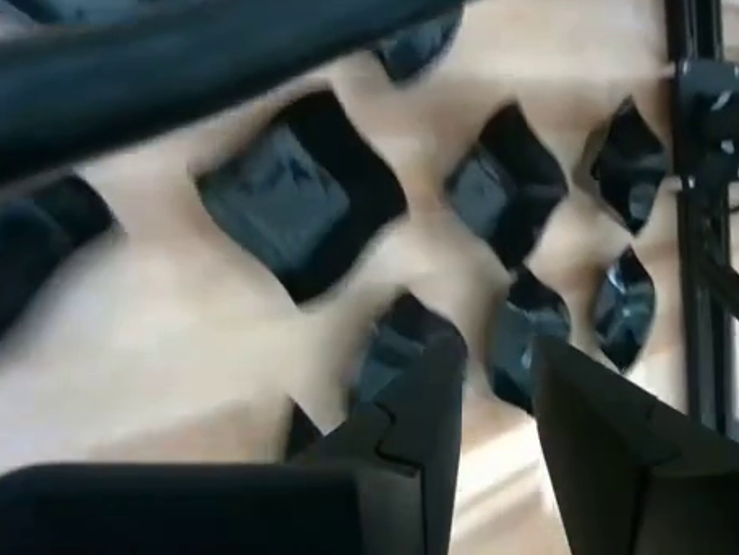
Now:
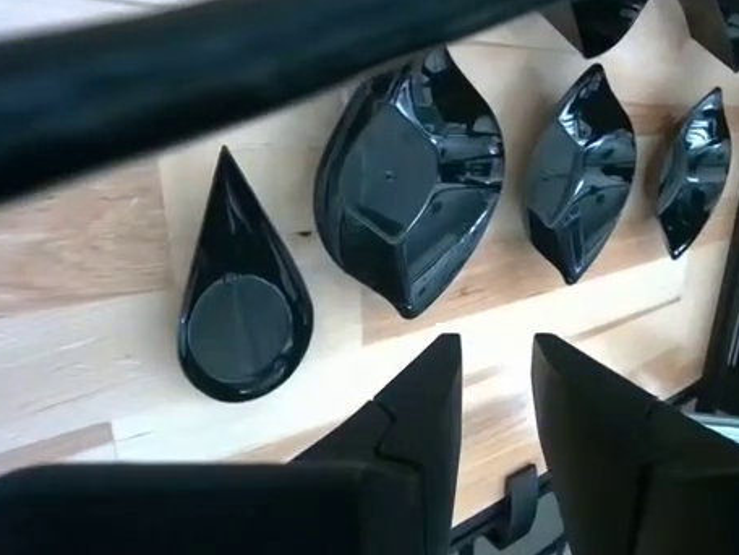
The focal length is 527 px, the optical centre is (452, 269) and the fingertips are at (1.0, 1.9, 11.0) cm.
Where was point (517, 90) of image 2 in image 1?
[472, 293]
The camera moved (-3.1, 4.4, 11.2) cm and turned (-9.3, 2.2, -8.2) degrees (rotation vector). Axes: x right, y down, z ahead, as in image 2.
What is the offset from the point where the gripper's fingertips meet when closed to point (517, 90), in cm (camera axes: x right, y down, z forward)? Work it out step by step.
Match in image 1: (472, 293)
Lens distortion: small
Corrected for the turn = (472, 293) rotated by (9.3, -2.2, 8.2) degrees = (454, 209)
Shift in y = 209 − 90 = 119 px
Pixels from centre = 209 − 269 = -60 px
Depth = (focal length × move down − pixels from centre × move ahead) / shift = (527 × 4.4 − (-60) × 11.2) / 119 = (2318.8 − (-672)) / 119 = 2990.8 / 119 = 25.1 cm
Right of the camera = (x − centre x) × depth / focal length = (517 − 452) × 25.1 / 527 = 3.1 cm
Down from the camera = (y − centre y) × depth / focal length = (90 − 269) × 25.1 / 527 = -8.5 cm
From the fingertips = (right, down, depth) − fingertips = (3.1, -8.5, 25.1) − (1.0, 1.9, 11.0) = (2.1, -10.4, 14.1) cm
Between the fingers? no
